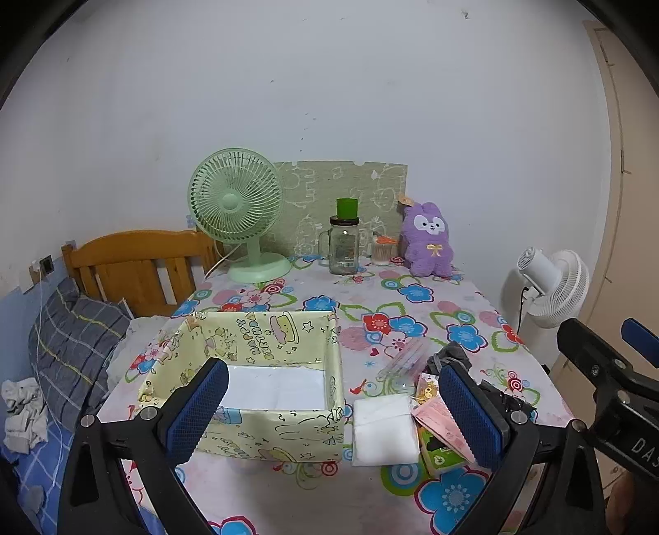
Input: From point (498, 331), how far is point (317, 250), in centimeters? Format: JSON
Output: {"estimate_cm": 54}
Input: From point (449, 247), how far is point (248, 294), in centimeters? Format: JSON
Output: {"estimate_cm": 52}
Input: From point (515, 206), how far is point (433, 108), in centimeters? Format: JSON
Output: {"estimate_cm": 43}
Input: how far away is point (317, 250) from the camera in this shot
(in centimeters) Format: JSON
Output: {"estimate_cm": 76}
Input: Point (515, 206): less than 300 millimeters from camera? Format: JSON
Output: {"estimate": false}
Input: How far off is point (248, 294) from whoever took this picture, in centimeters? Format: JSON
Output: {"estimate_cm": 55}
